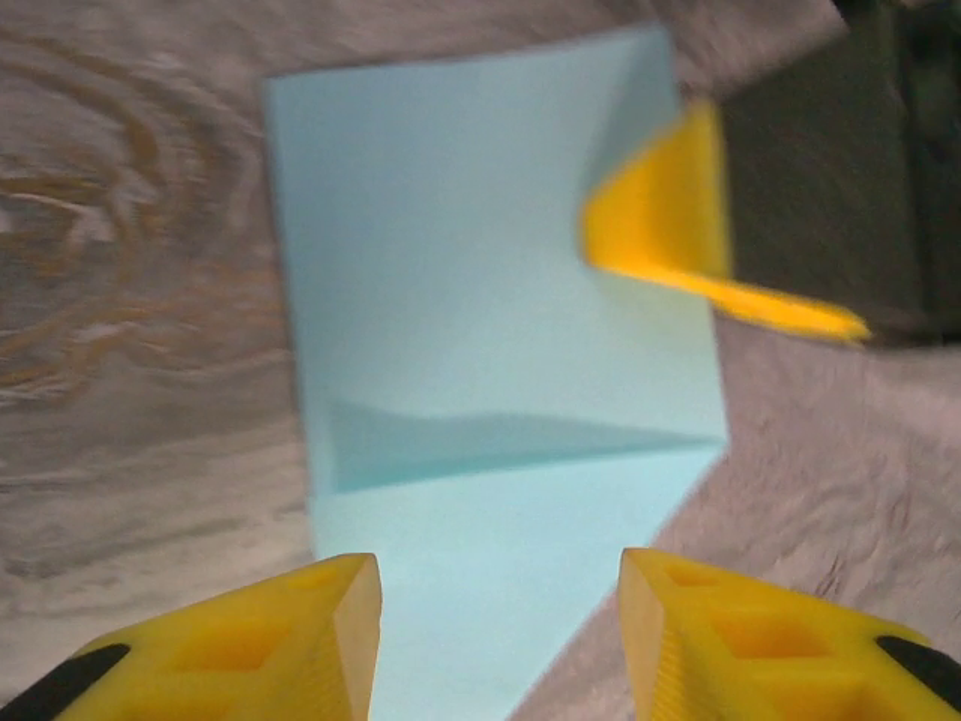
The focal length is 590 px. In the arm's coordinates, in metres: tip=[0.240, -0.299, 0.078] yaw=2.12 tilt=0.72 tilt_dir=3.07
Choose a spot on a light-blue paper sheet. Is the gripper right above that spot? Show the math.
Light-blue paper sheet: at (512, 406)
Where the gripper would land: (386, 528)
Error right in the image: about 0.029 m
Error up in the image: about 0.030 m
Image right, in the arm's axes = (cos(yaw), sin(yaw)) = (cos(2.12), sin(2.12)) = (-0.522, 0.853)
Image up, in the arm's axes = (-sin(yaw), cos(yaw)) = (-0.853, -0.522)
Move = error right * image right + error up * image up = 0.029 * (-0.522, 0.853) + 0.030 * (-0.853, -0.522) = (-0.041, 0.009) m
Goal = tip + move = (0.240, -0.299) + (-0.041, 0.009) = (0.199, -0.290) m
Distance to move = sqrt((-0.041)^2 + 0.009^2) = 0.042 m
Lined up (within 0.02 m)? 0.042 >= 0.02, so no
